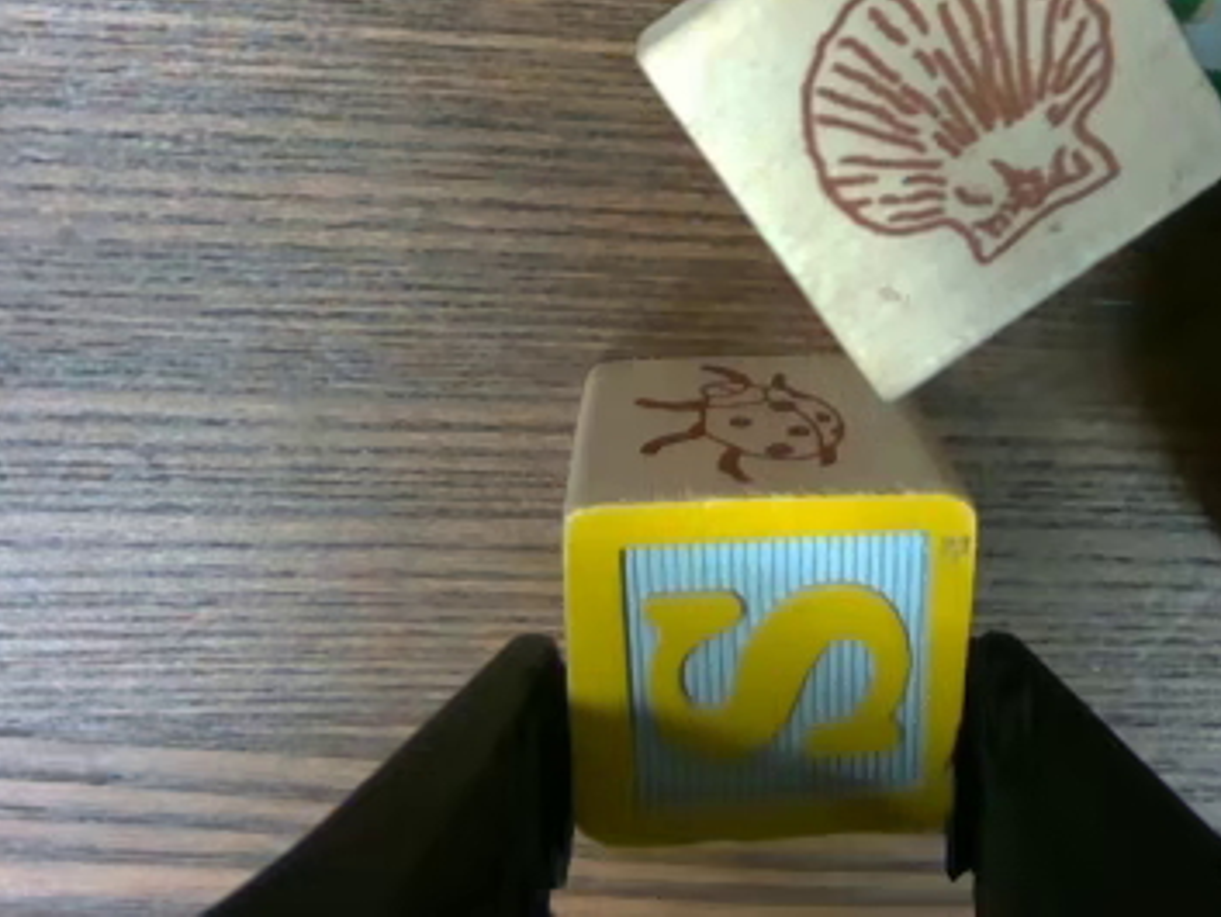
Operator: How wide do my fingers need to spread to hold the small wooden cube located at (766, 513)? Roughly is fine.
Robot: About 3 cm.
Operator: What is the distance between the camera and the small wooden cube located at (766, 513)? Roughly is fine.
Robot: About 8 cm.
